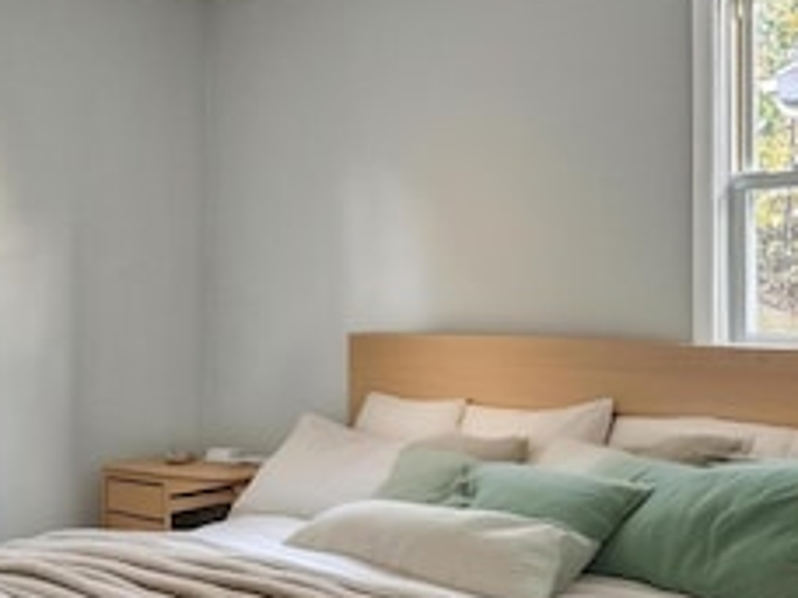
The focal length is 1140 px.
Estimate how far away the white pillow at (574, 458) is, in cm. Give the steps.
Opposite edges: (530, 452), (633, 468)
True size ≈ 27.9 cm
Size in pixels = √((633 - 530)² + (468 - 452)²) = 104 px
Distance = focal length × true size / size in pixels = 1140 × 27.9 / 104 = 305.8 cm
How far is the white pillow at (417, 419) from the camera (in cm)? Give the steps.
Opposite edges: (356, 415), (461, 423)
True size ≈ 34.8 cm
Size in pixels = √((461 - 356)² + (423 - 415)²) = 105 px
Distance = focal length × true size / size in pixels = 1140 × 34.8 / 105 = 377.8 cm
